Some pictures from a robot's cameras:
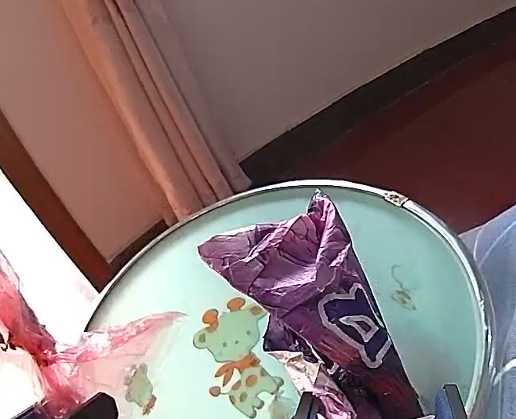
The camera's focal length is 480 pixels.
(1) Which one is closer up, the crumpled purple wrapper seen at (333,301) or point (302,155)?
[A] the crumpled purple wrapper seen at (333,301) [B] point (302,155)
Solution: A
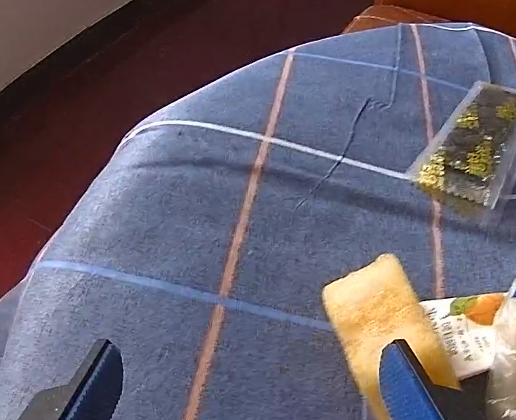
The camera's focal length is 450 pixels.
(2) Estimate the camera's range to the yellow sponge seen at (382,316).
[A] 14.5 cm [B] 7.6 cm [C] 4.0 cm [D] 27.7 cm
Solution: A
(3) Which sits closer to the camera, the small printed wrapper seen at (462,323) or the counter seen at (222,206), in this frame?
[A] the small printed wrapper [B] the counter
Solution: A
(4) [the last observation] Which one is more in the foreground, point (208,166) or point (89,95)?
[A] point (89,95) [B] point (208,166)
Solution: B
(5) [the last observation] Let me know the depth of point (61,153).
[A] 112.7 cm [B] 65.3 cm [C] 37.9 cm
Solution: A
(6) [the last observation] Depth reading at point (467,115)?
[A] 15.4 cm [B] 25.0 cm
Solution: B
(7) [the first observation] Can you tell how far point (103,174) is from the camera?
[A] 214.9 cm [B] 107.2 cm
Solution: B
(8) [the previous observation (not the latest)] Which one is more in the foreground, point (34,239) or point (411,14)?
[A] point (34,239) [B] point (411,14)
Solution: B
